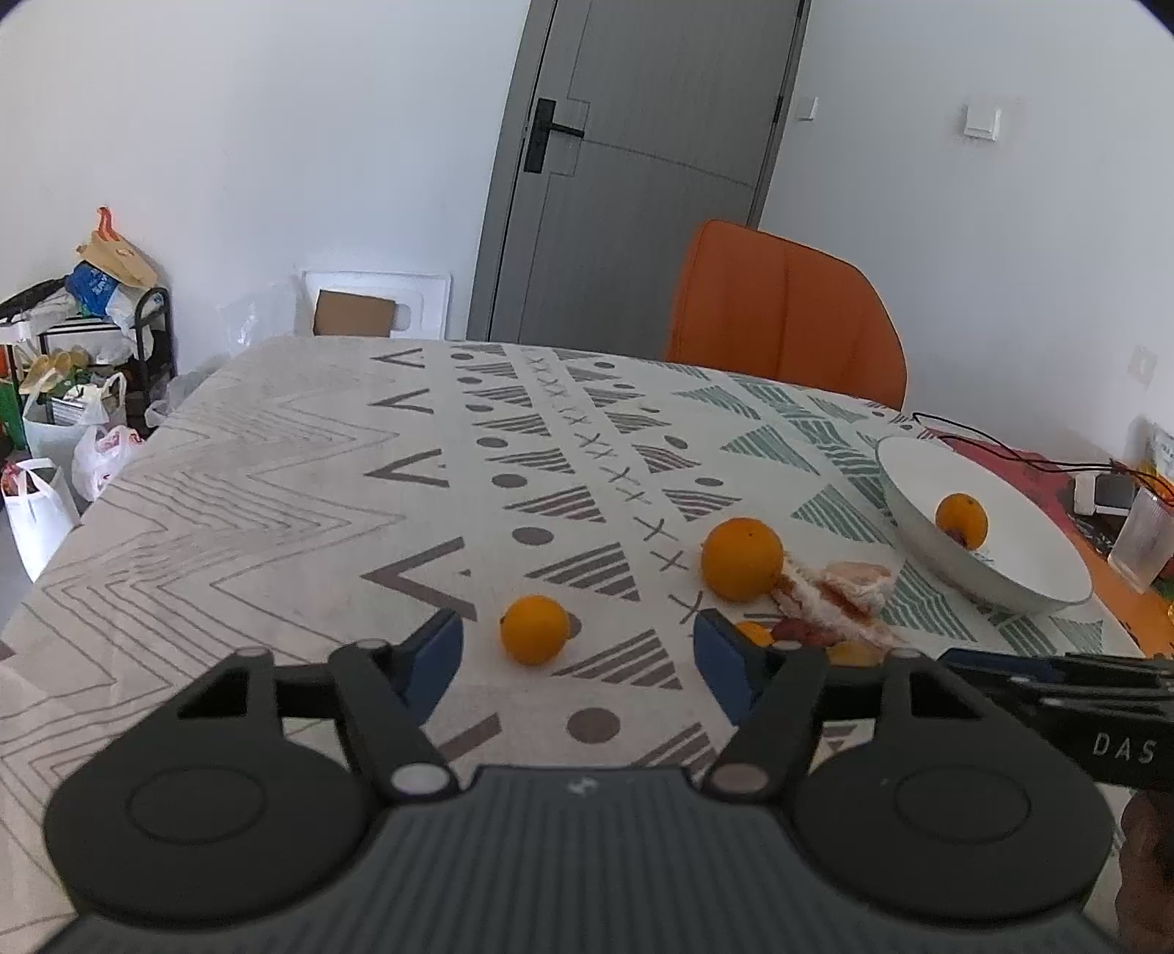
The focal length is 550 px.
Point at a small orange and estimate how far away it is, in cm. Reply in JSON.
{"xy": [534, 630], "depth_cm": 18.4}
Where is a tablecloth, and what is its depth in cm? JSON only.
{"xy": [243, 514], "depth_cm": 21.4}
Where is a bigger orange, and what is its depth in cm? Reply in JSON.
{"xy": [742, 560], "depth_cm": 23.0}
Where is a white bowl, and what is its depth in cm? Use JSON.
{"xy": [947, 558], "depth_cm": 27.0}
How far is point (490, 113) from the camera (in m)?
1.265
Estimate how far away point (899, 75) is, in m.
0.926
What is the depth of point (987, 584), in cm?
24.9
